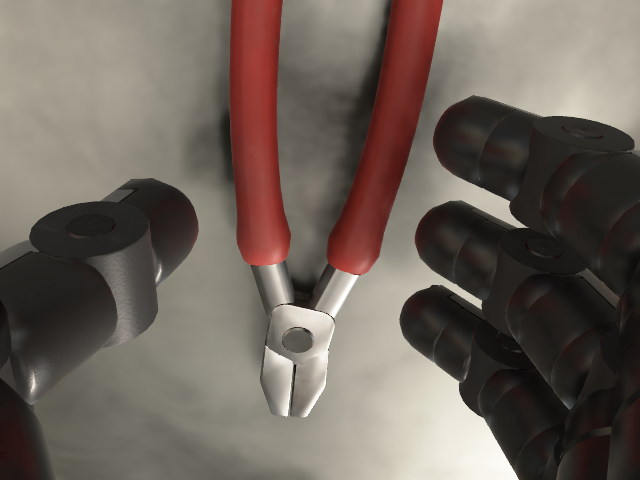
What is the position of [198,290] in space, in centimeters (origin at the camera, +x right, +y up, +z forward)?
(-4.4, -1.8, 20.2)

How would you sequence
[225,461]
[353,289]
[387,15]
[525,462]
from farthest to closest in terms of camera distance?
[225,461], [353,289], [387,15], [525,462]

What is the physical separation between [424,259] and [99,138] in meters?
0.105

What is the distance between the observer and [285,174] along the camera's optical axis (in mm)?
178

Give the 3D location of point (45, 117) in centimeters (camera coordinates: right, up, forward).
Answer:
(-8.3, 3.7, 16.8)

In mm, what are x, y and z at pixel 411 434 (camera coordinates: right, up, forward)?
(40, -86, 244)

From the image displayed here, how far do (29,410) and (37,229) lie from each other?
48mm

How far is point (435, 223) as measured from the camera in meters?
0.152

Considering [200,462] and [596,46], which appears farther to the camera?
[200,462]

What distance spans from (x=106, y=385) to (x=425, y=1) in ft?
0.612

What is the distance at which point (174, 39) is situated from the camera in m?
0.156

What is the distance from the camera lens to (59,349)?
0.354 ft

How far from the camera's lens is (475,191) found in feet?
0.597

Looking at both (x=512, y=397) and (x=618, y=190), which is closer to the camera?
(x=618, y=190)

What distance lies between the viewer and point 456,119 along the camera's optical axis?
13.6 centimetres

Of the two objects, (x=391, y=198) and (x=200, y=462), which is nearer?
(x=391, y=198)

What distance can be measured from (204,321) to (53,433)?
9.6 cm

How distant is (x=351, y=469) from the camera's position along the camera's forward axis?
0.256m

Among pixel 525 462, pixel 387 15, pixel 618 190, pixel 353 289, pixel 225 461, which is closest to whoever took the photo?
pixel 618 190

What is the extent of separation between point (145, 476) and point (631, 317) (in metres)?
0.240

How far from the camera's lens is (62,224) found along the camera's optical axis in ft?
0.416

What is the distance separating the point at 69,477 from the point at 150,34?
0.683 ft

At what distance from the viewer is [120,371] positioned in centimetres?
22.3
